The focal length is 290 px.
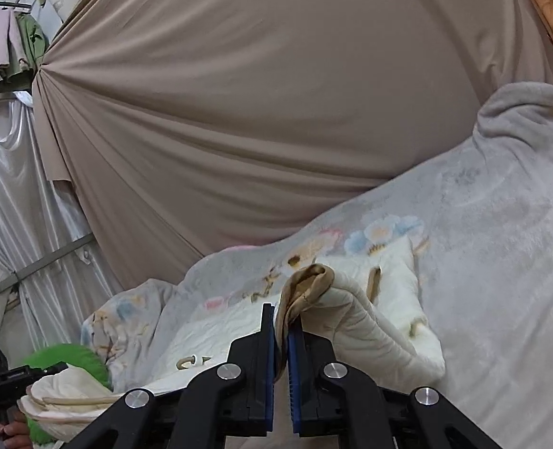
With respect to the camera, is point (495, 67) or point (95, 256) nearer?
point (495, 67)

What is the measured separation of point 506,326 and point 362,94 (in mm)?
604

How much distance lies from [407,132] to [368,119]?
106 millimetres

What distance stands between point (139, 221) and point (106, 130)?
1.182ft

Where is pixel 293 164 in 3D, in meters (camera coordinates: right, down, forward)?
(0.046, -0.161, 0.785)

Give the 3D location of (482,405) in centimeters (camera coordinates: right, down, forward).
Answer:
(17.9, 15.2, 17.3)

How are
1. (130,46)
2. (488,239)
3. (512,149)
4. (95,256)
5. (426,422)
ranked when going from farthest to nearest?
1. (95,256)
2. (130,46)
3. (512,149)
4. (488,239)
5. (426,422)

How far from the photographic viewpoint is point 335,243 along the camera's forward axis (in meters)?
0.649

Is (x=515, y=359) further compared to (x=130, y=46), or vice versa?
(x=130, y=46)

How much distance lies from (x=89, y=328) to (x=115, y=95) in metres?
0.783

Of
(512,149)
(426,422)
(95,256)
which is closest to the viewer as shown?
(426,422)

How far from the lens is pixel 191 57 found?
692mm

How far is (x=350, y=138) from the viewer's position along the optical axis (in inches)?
28.27

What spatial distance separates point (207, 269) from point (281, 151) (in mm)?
445

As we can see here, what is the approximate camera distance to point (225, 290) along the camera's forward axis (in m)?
0.825

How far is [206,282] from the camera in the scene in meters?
0.897

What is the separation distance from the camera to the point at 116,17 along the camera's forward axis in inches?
27.00

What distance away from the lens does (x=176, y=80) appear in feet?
2.376

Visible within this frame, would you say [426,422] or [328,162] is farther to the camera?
[328,162]

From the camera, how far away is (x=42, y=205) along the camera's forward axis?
2.980ft

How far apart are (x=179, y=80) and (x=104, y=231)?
0.666 m

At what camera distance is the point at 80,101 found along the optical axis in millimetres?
867

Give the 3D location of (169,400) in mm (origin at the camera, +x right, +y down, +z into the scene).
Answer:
(-30, 48, 68)
